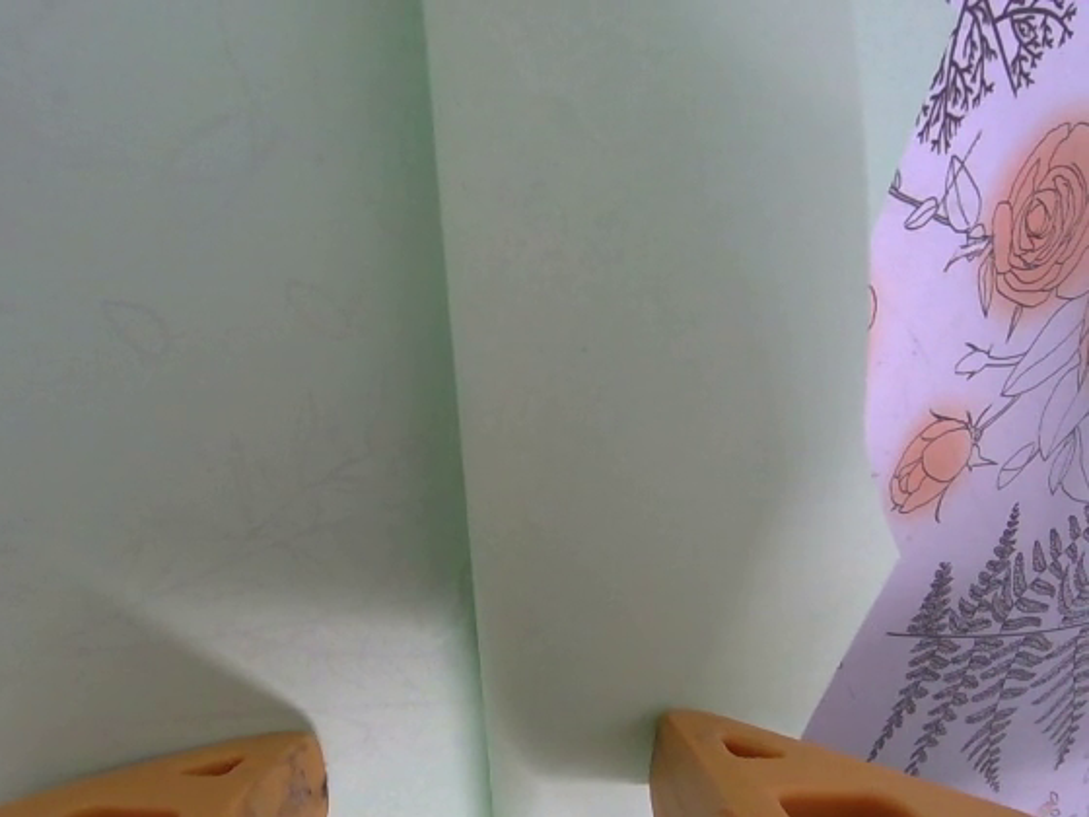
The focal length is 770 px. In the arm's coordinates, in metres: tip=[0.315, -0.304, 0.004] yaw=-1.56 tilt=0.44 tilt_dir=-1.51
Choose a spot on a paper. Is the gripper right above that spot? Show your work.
Paper: pixel (961, 685)
Going straight down, the gripper lands at: (450, 716)
Gap right in the picture ~ 0.119 m
Gap up in the picture ~ -0.040 m (measured parallel to the ground, though from here the point appears above the landing spot)
Picture right, in the arm's axes = (cos(yaw), sin(yaw)) = (cos(-1.56), sin(-1.56)) = (0.011, -1.000)
Picture up, in the arm's axes = (-sin(yaw), cos(yaw)) = (1.000, 0.011)
Move = gap right * picture right + gap up * picture up = 0.119 * (0.011, -1.000) + (-0.040) * (1.000, 0.011) = (-0.039, -0.119) m
Goal = tip + move = (0.315, -0.304) + (-0.039, -0.119) = (0.276, -0.423) m
Length of the move = sqrt((-0.039)**2 + (-0.119)**2) = 0.125 m
Lined up (within 0.02 m)? 0.125 >= 0.02, so no
